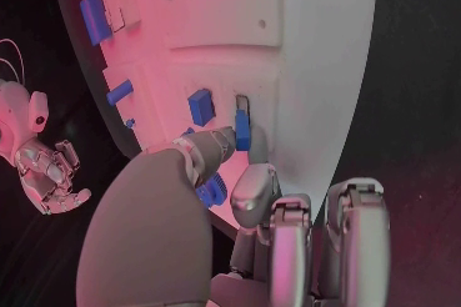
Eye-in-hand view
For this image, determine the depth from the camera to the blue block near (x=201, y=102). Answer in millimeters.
128 millimetres

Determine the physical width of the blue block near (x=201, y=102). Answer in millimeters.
19 millimetres

